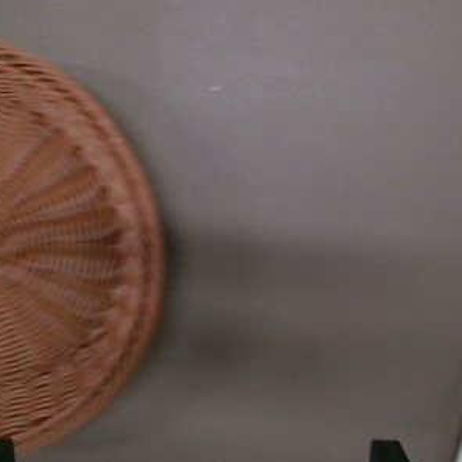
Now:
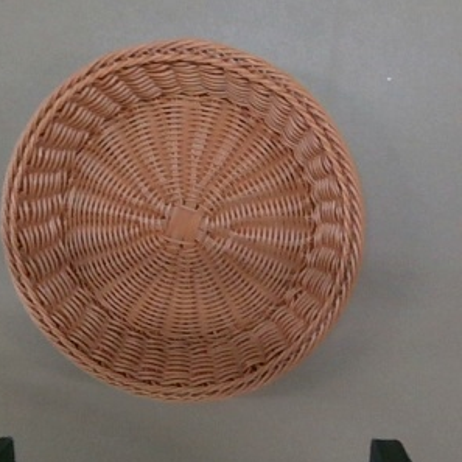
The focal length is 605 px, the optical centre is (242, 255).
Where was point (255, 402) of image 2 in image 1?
[61, 455]
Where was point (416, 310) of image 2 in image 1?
[246, 360]
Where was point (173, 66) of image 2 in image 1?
out of view
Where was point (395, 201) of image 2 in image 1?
[222, 232]
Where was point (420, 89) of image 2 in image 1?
[252, 102]
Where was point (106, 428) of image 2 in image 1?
out of view
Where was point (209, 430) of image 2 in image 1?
out of view
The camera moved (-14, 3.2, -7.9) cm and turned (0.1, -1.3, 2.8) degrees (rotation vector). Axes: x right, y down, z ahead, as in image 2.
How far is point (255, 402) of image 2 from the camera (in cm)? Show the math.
In image 1: (61, 455)
Lens distortion: small
Without the rotation = (61, 455) rotated by (-0.1, 1.3, -2.8) degrees = (86, 463)
Disparity in x = 86 − 255 = -169 px
Pixels from centre = 86 − 242 = -156 px
Depth = (focal length × move right − pixels from centre × move ahead) / disparity = (605 × (-14) − (-156) × (-7.9)) / (-169) = (-8470 − 1232.4) / (-169) = -9702.4 / (-169) = 57.4 cm
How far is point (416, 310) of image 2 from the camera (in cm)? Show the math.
In image 1: (246, 360)
Lens distortion: small
Without the rotation = (246, 360) rotated by (-0.1, 1.3, -2.8) degrees = (265, 360)
Disparity in x = 265 − 416 = -151 px
Pixels from centre = 265 − 242 = 23 px
Depth = (focal length × move right − pixels from centre × move ahead) / disparity = (605 × (-14) − 23 × (-7.9)) / (-151) = (-8470 − (-181.7)) / (-151) = -8288.3 / (-151) = 54.9 cm
